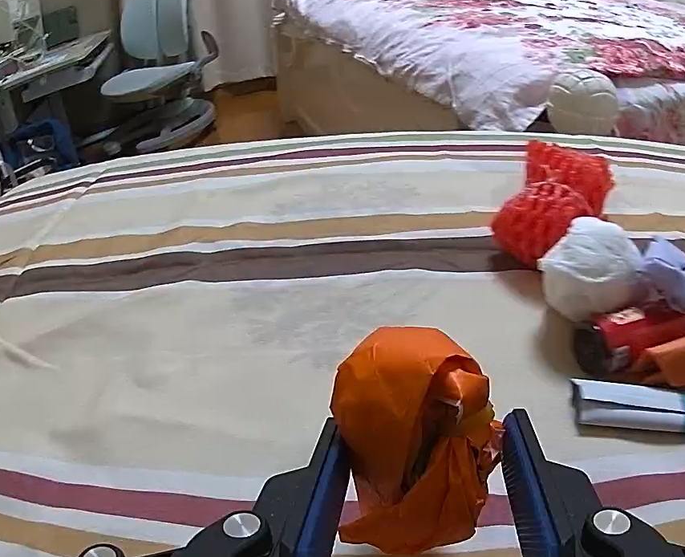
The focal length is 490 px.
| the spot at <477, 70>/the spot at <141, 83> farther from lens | the spot at <141, 83> |
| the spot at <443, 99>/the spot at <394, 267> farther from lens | the spot at <443, 99> |
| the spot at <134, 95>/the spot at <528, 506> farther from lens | the spot at <134, 95> |
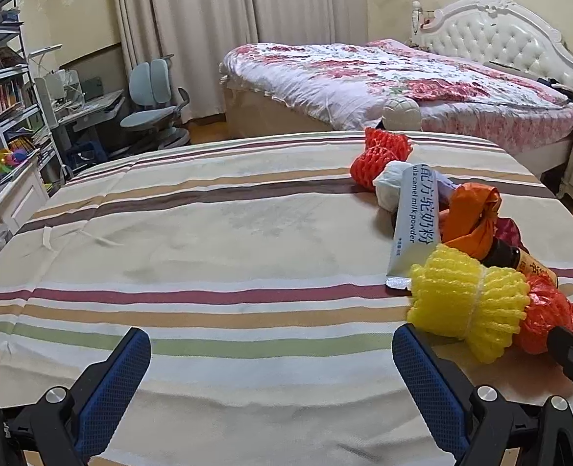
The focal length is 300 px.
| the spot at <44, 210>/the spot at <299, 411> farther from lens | the spot at <44, 210> |
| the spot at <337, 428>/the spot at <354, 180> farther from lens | the spot at <354, 180> |
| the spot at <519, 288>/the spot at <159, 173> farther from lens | the spot at <159, 173> |
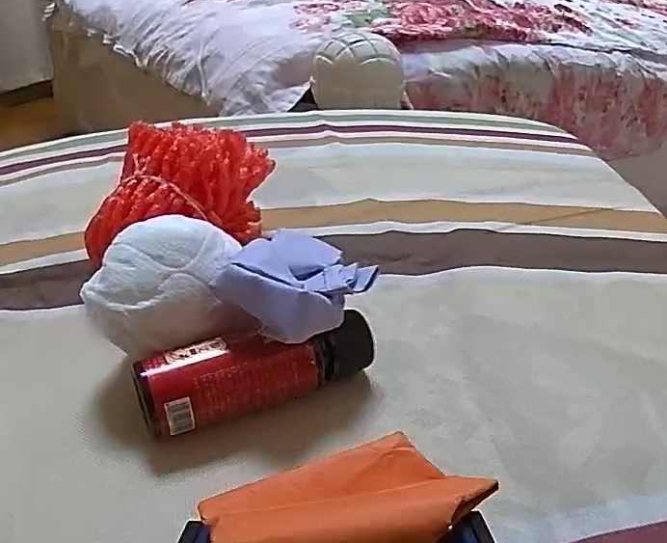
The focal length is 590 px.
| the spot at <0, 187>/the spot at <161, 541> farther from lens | the spot at <0, 187> |
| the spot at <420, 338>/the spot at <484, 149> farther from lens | the spot at <484, 149> |
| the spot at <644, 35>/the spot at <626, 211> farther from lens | the spot at <644, 35> |
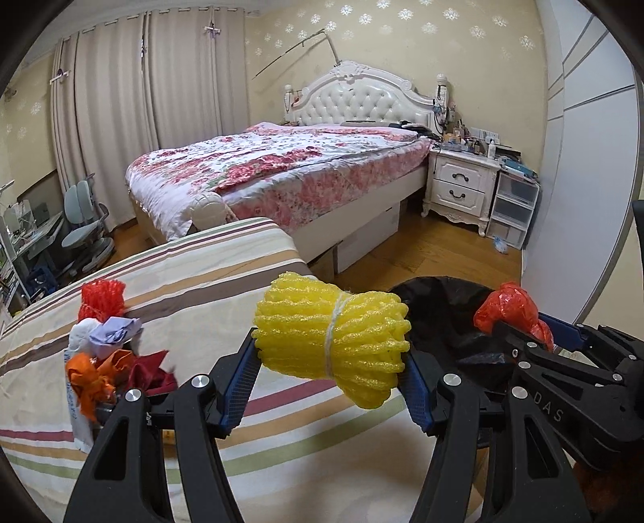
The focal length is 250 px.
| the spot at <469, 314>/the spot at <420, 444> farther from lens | the spot at <469, 314> |
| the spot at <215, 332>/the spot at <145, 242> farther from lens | the spot at <145, 242> |
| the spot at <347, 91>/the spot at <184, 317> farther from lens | the spot at <347, 91> |
